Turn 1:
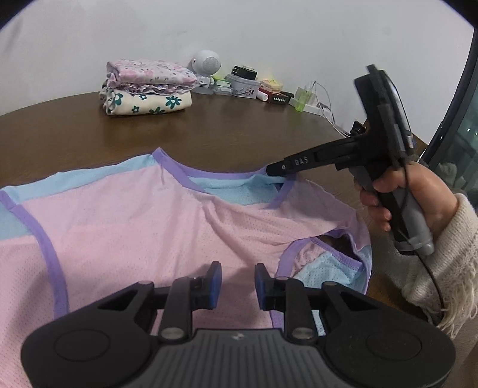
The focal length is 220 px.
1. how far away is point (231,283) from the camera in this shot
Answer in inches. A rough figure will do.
7 inches.
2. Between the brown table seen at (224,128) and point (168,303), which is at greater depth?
The brown table seen at (224,128).
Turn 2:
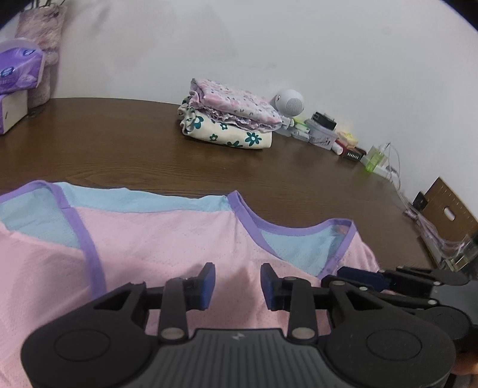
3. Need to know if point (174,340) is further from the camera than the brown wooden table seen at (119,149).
No.
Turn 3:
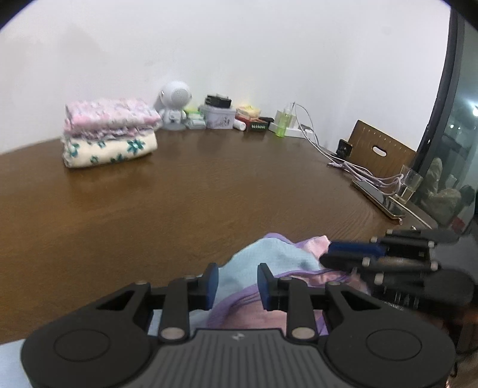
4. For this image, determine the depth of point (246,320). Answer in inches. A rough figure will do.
6 inches.
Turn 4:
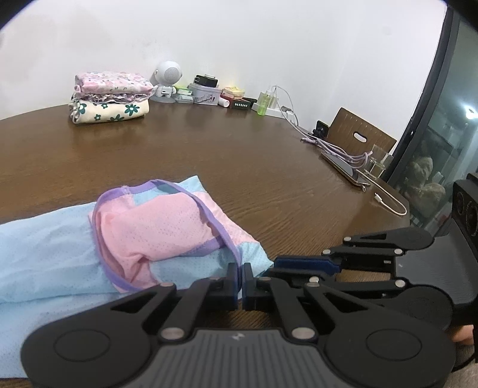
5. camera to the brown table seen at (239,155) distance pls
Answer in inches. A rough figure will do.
16 inches.
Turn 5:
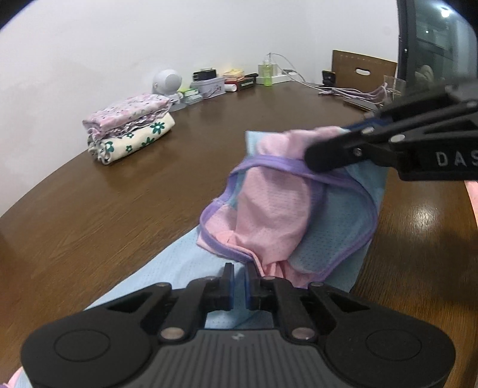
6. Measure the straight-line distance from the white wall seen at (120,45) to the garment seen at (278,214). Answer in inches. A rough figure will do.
26 inches.
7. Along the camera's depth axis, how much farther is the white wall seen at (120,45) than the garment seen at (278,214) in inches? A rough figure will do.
10 inches.
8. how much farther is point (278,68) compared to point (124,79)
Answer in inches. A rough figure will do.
13 inches.
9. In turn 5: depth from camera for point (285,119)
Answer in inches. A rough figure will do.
17 inches.
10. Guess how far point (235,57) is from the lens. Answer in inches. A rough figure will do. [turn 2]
18 inches.
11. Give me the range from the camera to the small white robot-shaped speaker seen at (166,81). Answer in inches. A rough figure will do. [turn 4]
22 inches.
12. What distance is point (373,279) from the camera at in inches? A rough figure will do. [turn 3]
6 inches.
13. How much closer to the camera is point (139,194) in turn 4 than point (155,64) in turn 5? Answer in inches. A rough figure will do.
12 inches.
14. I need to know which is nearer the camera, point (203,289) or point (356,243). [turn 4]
Point (203,289).
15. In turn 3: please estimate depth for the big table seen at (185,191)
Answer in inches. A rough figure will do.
12 inches.
